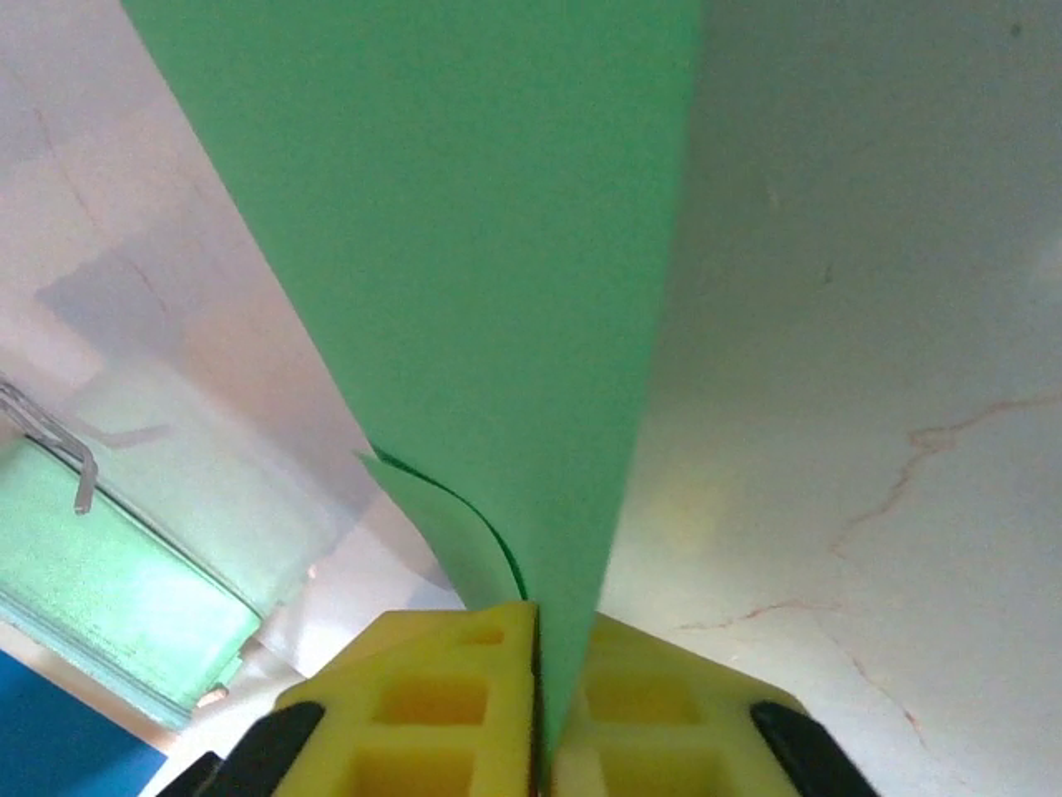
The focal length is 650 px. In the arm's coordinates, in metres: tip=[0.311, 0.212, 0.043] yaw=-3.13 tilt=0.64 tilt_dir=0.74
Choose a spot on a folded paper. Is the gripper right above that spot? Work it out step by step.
Folded paper: at (465, 249)
Going straight down, the gripper lands at: (626, 475)
Error right in the picture ≈ -0.026 m
Error up in the picture ≈ 0.040 m
Picture right, in the arm's axes = (cos(yaw), sin(yaw)) = (cos(-3.13), sin(-3.13)) = (-1.000, -0.012)
Picture up, in the arm's axes = (-sin(yaw), cos(yaw)) = (0.012, -1.000)
Move = error right × picture right + error up × picture up = -0.026 × (-1.000, -0.012) + 0.040 × (0.012, -1.000) = (0.026, -0.040) m
New position = tip + move = (0.311, 0.212) + (0.026, -0.040) = (0.337, 0.172) m
Distance to move = √(0.026² + (-0.040)²) = 0.048 m
Lined up (within 0.02 m)? 0.048 ≥ 0.02, so no
